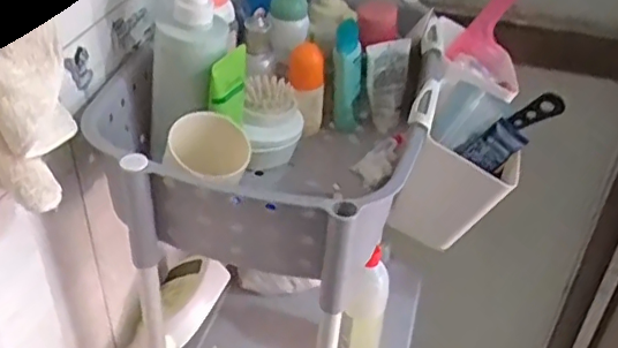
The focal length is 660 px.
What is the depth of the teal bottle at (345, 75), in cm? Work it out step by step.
Edges: (349, 18), (348, 132)
Real span ≈ 12.8 cm
Span in pixels = sqrt((349 - 348)^2 + (132 - 18)^2) = 114 px
Distance = focal length * real span / span in pixels = 660 * 12.8 / 114 = 74.1 cm
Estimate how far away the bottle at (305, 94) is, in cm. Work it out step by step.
Edges: (306, 41), (306, 136)
Real span ≈ 10.8 cm
Span in pixels = 136 - 41 = 95 px
Distance = focal length * real span / span in pixels = 660 * 10.8 / 95 = 75.0 cm
